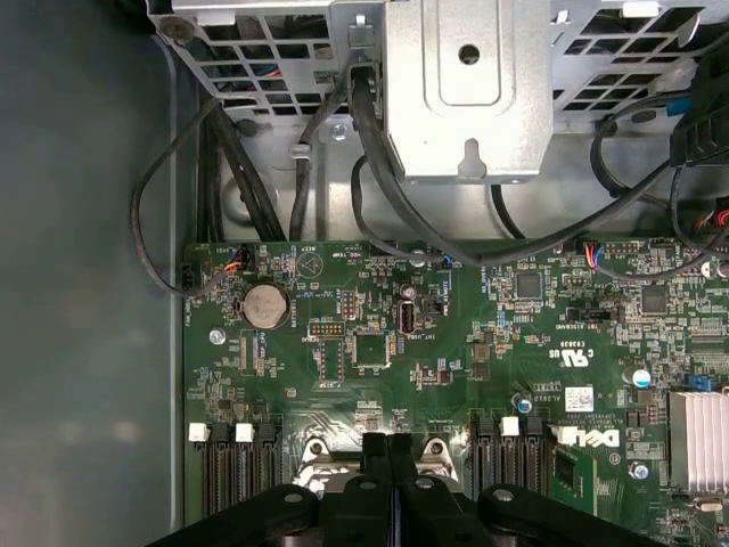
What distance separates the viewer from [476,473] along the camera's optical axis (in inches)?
8.11

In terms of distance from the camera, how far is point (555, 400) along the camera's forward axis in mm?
208

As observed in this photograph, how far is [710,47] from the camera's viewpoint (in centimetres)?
16.1

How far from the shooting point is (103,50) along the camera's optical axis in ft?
0.510

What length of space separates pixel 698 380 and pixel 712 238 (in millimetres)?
64

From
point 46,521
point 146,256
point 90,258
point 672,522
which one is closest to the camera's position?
point 46,521

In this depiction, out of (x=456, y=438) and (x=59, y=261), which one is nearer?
(x=59, y=261)

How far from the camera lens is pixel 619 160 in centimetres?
22.5

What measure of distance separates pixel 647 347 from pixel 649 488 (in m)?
0.065

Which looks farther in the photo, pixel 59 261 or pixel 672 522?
pixel 672 522

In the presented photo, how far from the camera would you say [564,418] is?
0.208 meters

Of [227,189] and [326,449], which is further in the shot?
[227,189]

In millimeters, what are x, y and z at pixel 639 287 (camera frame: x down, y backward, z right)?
(4, -209, 130)

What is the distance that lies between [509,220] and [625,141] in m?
0.077

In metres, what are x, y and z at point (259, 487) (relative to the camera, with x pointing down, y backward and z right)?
(0.096, -0.208, -0.047)

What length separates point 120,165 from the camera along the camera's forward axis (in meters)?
0.166

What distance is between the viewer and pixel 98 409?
0.151m

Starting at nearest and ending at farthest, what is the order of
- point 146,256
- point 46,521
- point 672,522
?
1. point 46,521
2. point 146,256
3. point 672,522

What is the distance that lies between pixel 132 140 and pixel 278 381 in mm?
119

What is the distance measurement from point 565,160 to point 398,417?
152mm

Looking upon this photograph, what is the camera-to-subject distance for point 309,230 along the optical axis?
9.02 inches

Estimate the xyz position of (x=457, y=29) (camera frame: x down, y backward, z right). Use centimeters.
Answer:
(-7.3, -13.1, 2.8)

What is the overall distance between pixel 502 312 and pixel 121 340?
161mm
